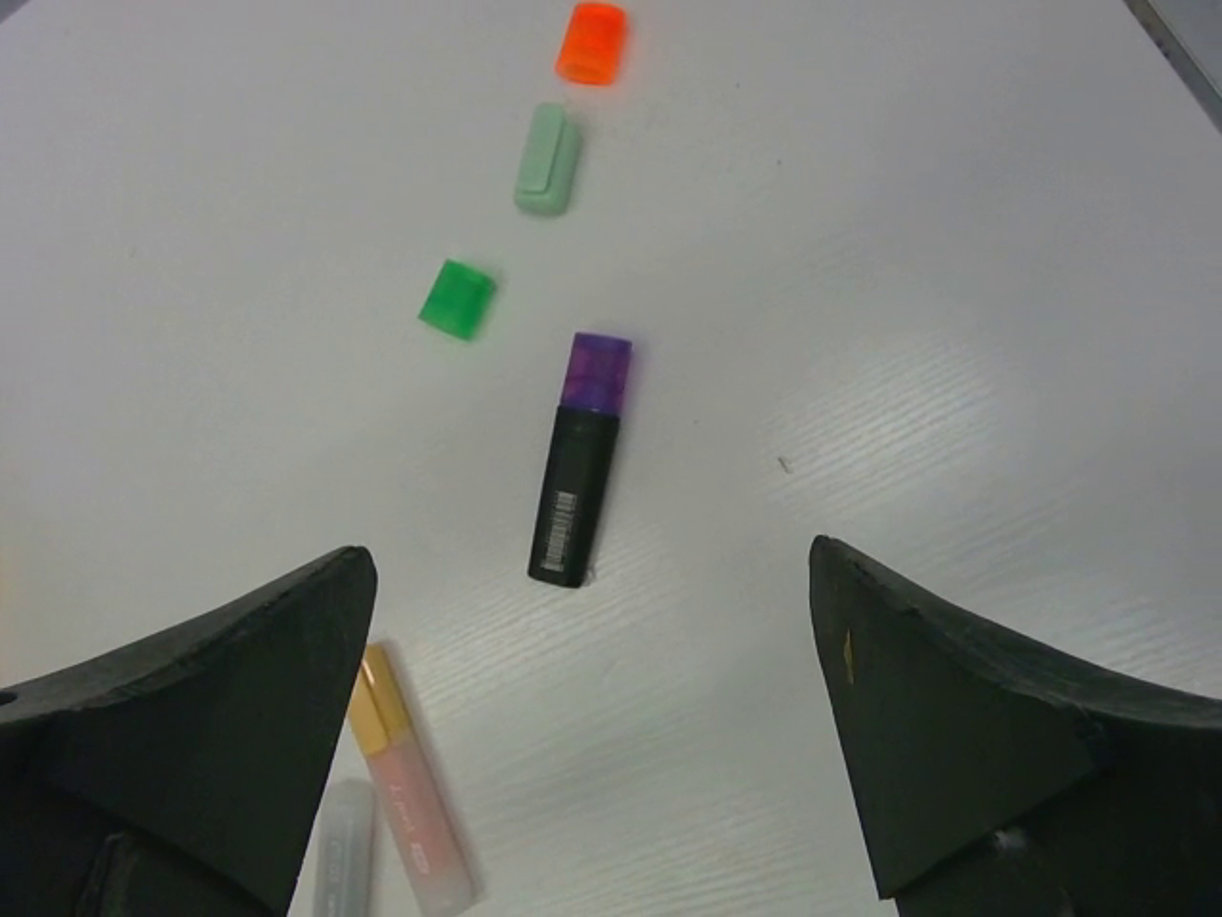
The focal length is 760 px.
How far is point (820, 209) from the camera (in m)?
0.309
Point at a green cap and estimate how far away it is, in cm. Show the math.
Position in the image: (455, 306)
Edge pixels: (443, 331), (474, 269)
Size in pixels = √((474 − 443)² + (331 − 269)²) = 69 px
Actual size ≈ 3.0 cm
Depth = focal length × actual size / size in pixels = 760 × 3.0 / 69 = 33.0 cm
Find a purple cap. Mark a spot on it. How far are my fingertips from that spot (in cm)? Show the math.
Where the fingertips would meet: pixel (588, 561), depth ≈ 14.9 cm
Purple cap: pixel (600, 358), depth ≈ 31.0 cm
Forward = object depth − fingertip depth = 31.0 − 14.9 = 16.1 cm
Right of the fingertips ≈ -0.1 cm
Down from the fingertips ≈ -6.3 cm
Straight-line distance = √(forward² + right² + down²) = √(16.1² + (-0.1)² + (-6.3)²) = 17.3 cm
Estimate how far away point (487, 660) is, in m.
0.324
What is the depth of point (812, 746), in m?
0.286
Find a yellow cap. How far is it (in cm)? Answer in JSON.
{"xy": [379, 717], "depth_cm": 31.9}
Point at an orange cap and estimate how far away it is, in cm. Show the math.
Position in the image: (592, 48)
Edge pixels: (566, 37), (622, 51)
Size in pixels = √((622 − 566)² + (51 − 37)²) = 58 px
Actual size ≈ 2.6 cm
Depth = focal length × actual size / size in pixels = 760 × 2.6 / 58 = 34.1 cm
